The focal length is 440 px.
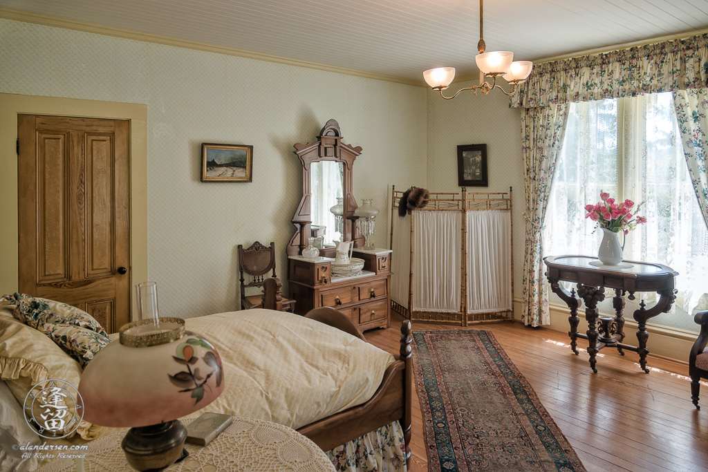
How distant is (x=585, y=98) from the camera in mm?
4645

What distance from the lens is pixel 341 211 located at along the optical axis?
208 inches

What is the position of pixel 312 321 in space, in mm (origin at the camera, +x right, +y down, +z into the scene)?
(-279, 571, 2955)

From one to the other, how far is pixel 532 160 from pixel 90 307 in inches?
190

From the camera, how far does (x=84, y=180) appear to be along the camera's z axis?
3773mm

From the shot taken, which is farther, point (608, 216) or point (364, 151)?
point (364, 151)

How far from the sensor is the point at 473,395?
3529mm

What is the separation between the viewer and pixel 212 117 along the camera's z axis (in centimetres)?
441

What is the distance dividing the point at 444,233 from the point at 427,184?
1102mm

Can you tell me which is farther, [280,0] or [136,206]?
[136,206]

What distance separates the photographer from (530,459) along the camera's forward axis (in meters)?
2.69

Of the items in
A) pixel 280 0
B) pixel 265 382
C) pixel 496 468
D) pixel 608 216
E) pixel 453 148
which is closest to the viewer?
pixel 265 382

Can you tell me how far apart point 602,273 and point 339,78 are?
3.54 metres

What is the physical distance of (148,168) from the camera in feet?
13.4

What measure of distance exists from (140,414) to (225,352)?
1568 mm

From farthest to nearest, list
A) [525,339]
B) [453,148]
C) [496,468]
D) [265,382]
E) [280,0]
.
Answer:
[453,148], [525,339], [280,0], [496,468], [265,382]

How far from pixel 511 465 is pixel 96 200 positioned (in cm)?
378

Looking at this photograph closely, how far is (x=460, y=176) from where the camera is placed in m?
5.91

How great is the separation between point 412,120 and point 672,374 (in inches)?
160

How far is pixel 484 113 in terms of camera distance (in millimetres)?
5656

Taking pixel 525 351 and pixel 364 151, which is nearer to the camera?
pixel 525 351

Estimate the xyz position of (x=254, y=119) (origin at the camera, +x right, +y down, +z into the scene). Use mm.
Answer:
(-1047, -1233, 4684)

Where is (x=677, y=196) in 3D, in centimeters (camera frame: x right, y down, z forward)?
(313, -38, 429)
